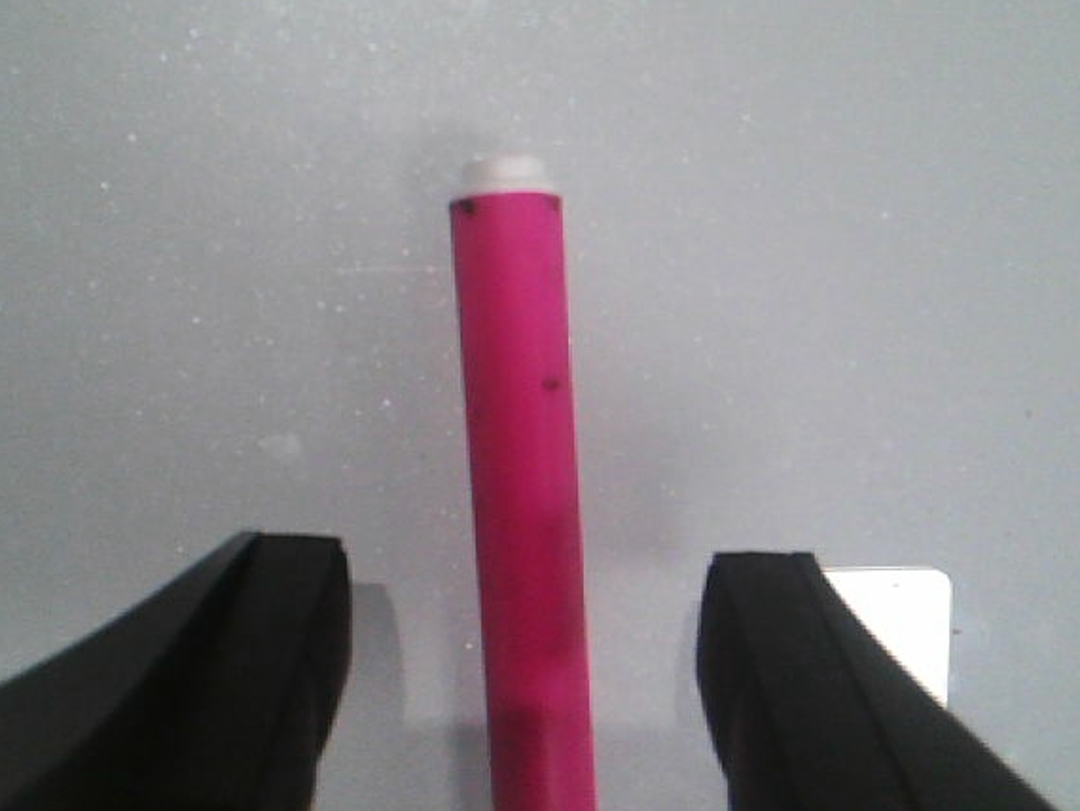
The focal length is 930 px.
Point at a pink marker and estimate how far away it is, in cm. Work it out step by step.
Pixel: (506, 220)
Edges: (476, 528), (578, 522)
Size in the image = √((578 - 476)² + (528 - 522)²) = 102 px
True size ≈ 1.4 cm
Distance = focal length × true size / size in the image = 930 × 1.4 / 102 = 12.8 cm
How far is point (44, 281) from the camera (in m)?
0.136
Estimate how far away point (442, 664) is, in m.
0.144
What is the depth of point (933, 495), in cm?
14.7
